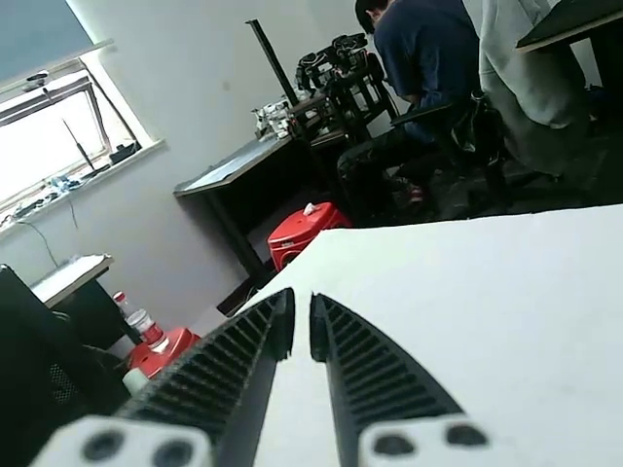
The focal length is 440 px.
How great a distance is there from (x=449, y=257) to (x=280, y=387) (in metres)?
0.215

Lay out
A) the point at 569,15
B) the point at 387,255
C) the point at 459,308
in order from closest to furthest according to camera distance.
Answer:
1. the point at 459,308
2. the point at 387,255
3. the point at 569,15

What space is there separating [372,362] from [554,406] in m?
0.224

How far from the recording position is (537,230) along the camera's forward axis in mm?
424

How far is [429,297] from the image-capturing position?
418 millimetres

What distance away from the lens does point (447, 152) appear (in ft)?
4.689

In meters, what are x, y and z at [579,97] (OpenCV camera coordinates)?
(0.686, -0.360, 1.164)

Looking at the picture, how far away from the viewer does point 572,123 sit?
3.962 feet

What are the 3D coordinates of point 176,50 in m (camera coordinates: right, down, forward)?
(-0.707, -0.908, 2.177)

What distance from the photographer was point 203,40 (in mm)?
2254

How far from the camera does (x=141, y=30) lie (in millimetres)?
2083

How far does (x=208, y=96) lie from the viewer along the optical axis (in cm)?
226.9

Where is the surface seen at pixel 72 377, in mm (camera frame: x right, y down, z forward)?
(-306, 178, 544)

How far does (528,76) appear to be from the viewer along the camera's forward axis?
3.720ft

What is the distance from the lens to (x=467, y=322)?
0.364 m

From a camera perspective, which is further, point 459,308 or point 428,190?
point 428,190

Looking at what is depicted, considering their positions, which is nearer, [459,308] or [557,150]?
[459,308]

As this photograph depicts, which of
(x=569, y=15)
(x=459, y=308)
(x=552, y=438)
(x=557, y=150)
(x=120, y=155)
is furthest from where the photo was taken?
(x=120, y=155)

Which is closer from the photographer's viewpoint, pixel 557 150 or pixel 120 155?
pixel 557 150

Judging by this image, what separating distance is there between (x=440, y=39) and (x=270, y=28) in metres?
1.433

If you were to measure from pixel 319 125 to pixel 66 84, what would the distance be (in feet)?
3.667

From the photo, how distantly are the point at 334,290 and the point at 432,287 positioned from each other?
0.131 meters

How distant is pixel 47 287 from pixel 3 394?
121.9cm
